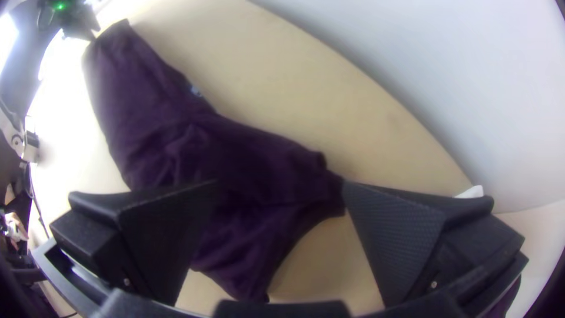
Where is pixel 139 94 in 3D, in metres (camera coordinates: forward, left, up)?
(0.250, 0.222, 0.062)

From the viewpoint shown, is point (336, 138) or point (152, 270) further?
point (336, 138)

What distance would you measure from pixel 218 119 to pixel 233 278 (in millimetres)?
191

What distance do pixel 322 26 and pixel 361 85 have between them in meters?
0.19

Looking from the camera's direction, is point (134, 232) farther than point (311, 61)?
No

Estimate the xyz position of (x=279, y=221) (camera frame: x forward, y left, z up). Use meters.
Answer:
(0.208, 0.004, -0.094)

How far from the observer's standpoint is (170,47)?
313 millimetres

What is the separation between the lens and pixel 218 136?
22.8cm

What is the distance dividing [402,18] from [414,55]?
0.07 meters

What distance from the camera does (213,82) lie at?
0.970ft

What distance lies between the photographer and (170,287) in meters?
0.05

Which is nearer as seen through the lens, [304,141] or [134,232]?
[134,232]

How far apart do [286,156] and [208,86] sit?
0.558 ft

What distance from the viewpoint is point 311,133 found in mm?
282

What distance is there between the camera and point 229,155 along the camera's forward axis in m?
0.22

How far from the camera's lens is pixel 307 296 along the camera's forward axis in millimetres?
215

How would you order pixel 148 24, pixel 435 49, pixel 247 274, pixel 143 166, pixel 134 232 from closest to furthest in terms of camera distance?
pixel 134 232 → pixel 247 274 → pixel 143 166 → pixel 435 49 → pixel 148 24

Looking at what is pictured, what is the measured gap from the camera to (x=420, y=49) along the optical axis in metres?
0.28

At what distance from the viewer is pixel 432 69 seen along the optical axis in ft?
0.95

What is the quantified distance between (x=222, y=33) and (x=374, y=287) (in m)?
0.50

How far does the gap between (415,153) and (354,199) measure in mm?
268

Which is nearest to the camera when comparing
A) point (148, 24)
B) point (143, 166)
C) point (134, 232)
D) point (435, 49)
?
point (134, 232)

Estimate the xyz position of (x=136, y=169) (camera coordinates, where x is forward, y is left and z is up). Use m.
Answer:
(0.221, 0.200, -0.047)
